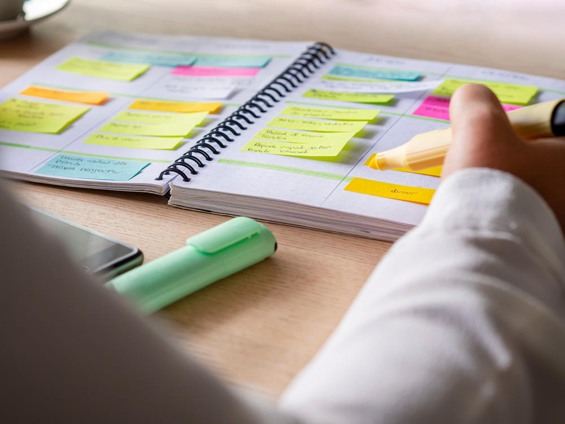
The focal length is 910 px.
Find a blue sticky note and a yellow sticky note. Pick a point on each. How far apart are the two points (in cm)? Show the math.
Blue sticky note: at (91, 167), depth ≈ 54.2 cm
Yellow sticky note: at (496, 88), depth ≈ 60.2 cm
Offset across the image ≈ 26.2 cm
Depth offset = 60.2 - 54.2 = 6.0 cm
Total distance = √(offset across the image² + depth offset²) = √(26.2² + 6.0²) = 26.9 cm
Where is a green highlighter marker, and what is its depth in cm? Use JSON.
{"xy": [196, 264], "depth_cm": 44.0}
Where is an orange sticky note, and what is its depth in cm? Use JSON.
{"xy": [391, 190], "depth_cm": 49.0}
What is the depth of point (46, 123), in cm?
60.3
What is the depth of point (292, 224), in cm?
48.7
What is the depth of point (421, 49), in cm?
70.0
